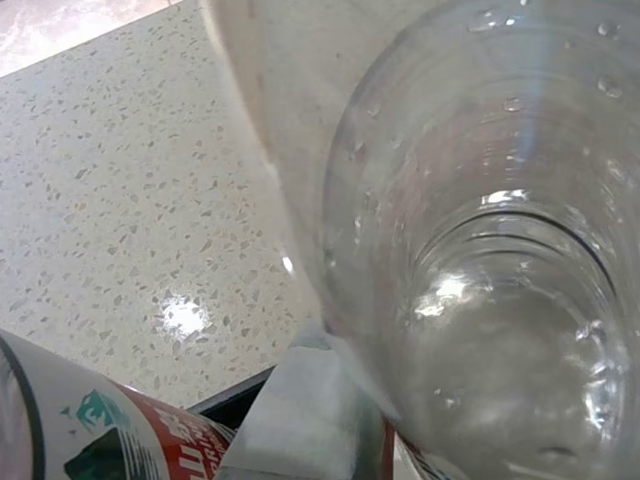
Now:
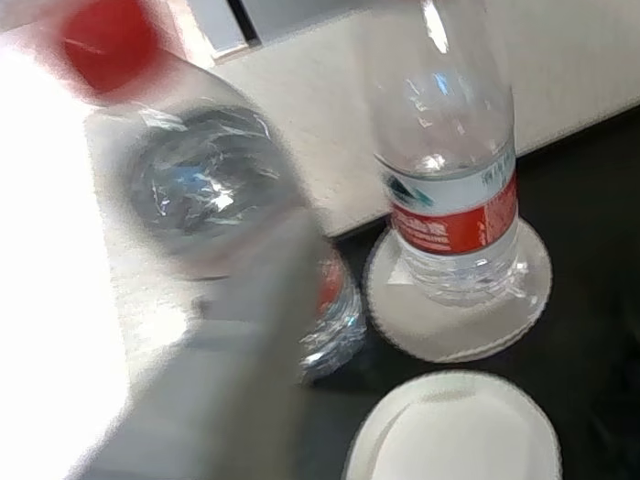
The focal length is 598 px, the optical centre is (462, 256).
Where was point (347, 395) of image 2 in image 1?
out of view
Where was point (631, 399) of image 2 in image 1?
out of view
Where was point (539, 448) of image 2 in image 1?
out of view
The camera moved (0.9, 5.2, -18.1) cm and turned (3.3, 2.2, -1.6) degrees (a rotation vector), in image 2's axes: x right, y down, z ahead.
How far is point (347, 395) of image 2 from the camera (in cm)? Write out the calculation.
Same point in image 1: out of view, so can't triangulate
Depth ≈ 33.3 cm
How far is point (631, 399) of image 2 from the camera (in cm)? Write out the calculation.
Same point in image 1: out of view, so can't triangulate
Depth ≈ 31.3 cm
